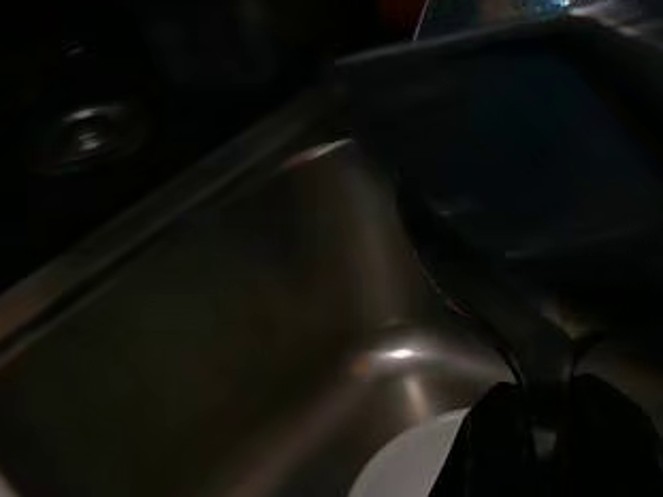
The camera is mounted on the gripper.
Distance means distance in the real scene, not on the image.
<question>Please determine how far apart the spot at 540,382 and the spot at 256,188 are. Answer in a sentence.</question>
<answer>Going straight from the spot at 540,382 to the spot at 256,188 covers 450 mm.</answer>
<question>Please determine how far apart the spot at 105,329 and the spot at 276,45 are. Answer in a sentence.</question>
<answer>Going straight from the spot at 105,329 to the spot at 276,45 covers 217 mm.</answer>
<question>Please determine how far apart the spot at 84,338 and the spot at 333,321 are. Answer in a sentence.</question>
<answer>Going straight from the spot at 84,338 to the spot at 333,321 covers 175 mm.</answer>
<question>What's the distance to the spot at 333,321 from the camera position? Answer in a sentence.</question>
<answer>In this image, the depth of the spot at 333,321 is roughly 589 mm.</answer>
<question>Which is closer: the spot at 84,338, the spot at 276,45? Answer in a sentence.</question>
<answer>Between the spot at 84,338 and the spot at 276,45, the lens is nearest to the spot at 84,338.</answer>
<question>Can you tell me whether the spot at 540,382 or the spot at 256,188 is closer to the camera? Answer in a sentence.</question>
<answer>In this photo, of the spot at 540,382 and the spot at 256,188, the one closer to the camera is the spot at 540,382.</answer>
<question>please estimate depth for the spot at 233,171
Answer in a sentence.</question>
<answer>In this image, the depth of the spot at 233,171 is roughly 537 mm.</answer>
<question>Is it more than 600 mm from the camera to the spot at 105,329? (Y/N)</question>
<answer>N.</answer>
